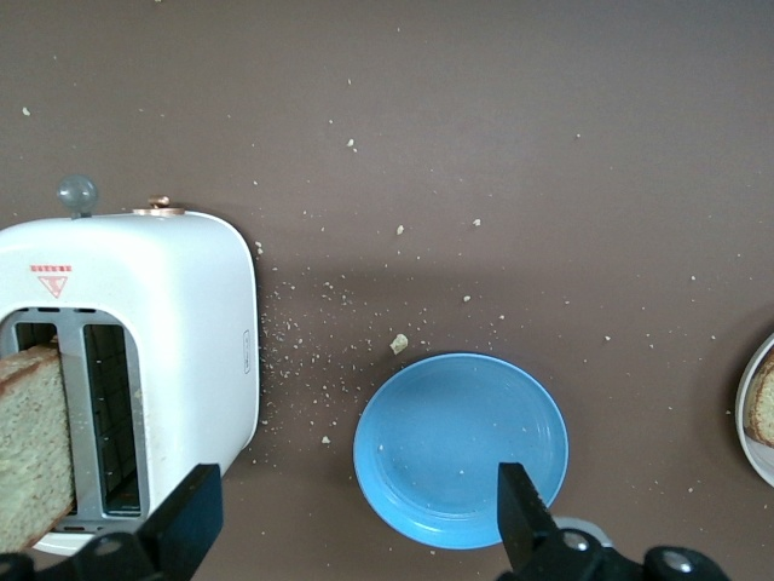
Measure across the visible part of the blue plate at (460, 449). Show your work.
Physical span ~ 19.7 cm
Opposite edges: (375, 510), (543, 388)
Apparent span = sqrt((543 - 375)**2 + (510 - 388)**2) = 208 px
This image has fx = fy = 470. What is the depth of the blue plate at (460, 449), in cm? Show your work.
Distance = focal length * physical span / apparent span = 470 * 19.7 / 208 = 44.5 cm
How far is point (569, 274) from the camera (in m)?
0.42
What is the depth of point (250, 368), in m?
0.41
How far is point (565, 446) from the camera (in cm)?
42.6
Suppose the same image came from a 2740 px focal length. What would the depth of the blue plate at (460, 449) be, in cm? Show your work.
Distance = focal length * physical span / apparent span = 2740 * 19.7 / 208 = 259.5 cm
